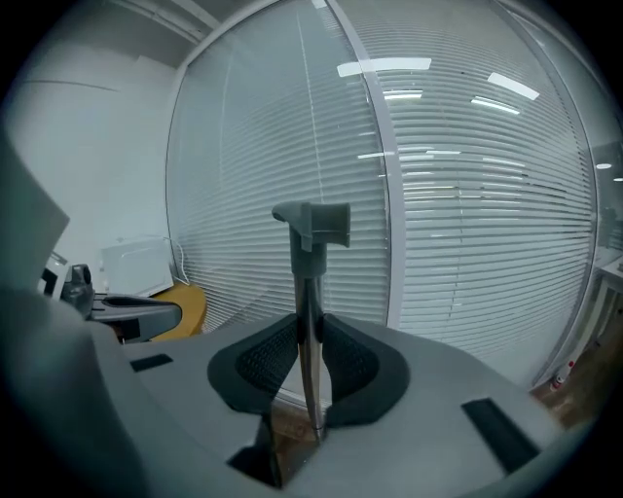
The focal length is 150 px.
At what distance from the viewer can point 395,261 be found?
31.4cm

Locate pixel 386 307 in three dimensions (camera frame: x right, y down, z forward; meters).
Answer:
(0.189, 0.157, 0.338)

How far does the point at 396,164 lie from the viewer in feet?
0.906

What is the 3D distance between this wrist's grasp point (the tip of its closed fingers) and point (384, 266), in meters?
0.282

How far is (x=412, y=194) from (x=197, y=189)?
29.59 inches

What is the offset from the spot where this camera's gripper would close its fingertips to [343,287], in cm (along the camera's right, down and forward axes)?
(8.5, 5.3, 26.3)

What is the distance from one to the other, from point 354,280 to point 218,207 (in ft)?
1.688

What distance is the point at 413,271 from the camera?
0.997ft

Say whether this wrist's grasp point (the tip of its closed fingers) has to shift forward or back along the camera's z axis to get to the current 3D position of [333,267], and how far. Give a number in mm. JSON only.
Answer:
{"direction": "forward", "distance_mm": 263}

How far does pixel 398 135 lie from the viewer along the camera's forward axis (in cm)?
25.9

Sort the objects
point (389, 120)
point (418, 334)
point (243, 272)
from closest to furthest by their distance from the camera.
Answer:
point (389, 120) < point (418, 334) < point (243, 272)

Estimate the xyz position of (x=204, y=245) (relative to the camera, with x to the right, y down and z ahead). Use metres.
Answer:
(-0.452, -0.004, 0.533)

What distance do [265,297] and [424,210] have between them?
51.4 cm

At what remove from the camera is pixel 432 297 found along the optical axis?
11.61 inches

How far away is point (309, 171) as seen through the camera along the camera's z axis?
346mm

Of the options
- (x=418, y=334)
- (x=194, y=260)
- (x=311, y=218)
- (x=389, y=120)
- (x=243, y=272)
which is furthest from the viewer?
(x=194, y=260)

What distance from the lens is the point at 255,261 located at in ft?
1.480

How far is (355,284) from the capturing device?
357mm

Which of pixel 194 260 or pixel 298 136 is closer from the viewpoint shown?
pixel 298 136

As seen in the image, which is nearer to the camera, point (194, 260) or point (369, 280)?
point (369, 280)

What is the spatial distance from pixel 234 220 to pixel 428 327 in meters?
0.668

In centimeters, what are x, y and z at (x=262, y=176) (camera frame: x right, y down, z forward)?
(-14.8, -20.4, 39.1)

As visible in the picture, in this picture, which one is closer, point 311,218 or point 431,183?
point 311,218

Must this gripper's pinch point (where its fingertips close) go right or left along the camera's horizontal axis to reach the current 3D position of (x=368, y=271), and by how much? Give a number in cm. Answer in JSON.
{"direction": "right", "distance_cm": 14.1}

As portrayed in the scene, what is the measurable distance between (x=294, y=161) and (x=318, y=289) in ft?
1.194

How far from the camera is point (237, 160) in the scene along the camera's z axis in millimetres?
411

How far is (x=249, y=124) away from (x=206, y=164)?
243 mm
